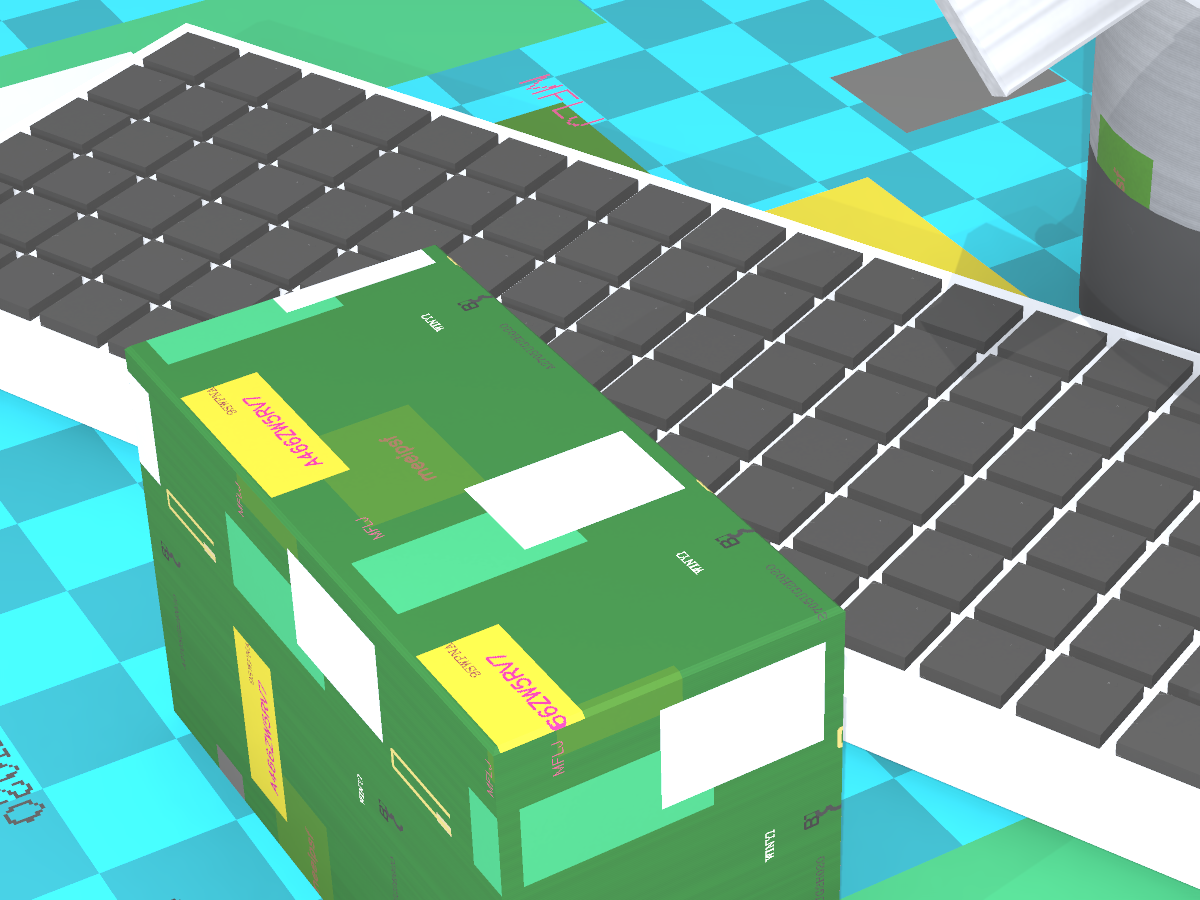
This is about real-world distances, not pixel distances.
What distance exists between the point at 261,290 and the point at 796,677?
22.6 cm

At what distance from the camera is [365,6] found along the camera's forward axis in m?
0.795

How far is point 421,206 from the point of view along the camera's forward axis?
68.0 cm

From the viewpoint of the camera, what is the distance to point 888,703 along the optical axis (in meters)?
0.544

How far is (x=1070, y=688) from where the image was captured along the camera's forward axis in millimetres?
540

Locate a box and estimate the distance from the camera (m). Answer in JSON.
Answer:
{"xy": [476, 612], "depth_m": 0.461}

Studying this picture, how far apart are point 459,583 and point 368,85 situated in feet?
0.939

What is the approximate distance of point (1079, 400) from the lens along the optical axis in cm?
61.2

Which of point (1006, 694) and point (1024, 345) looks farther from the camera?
point (1024, 345)

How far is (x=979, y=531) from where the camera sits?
22.75 inches

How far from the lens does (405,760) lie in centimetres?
46.8

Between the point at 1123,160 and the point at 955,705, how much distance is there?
5.50 inches

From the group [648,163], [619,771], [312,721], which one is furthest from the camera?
[648,163]

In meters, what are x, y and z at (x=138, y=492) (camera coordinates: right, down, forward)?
(-0.091, 0.008, 0.625)

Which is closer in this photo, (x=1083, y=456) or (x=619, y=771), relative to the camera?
(x=619, y=771)

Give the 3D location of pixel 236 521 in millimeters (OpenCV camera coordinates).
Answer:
(-58, 11, 501)

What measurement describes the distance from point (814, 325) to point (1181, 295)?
0.240 ft

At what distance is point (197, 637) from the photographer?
1.772ft
